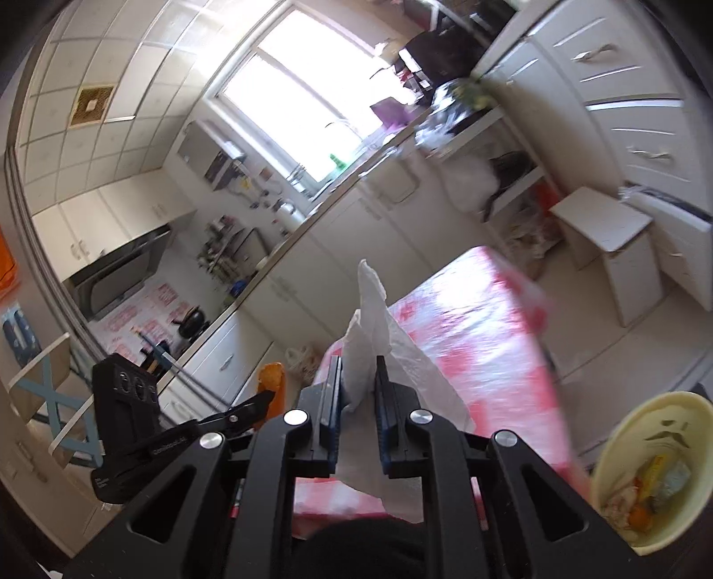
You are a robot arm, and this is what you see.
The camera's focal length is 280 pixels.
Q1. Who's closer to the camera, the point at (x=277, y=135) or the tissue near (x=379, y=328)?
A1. tissue near (x=379, y=328)

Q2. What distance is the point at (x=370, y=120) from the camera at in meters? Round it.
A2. 1.6

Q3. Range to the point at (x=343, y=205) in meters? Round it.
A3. 1.3

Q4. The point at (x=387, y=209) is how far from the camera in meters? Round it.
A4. 1.3

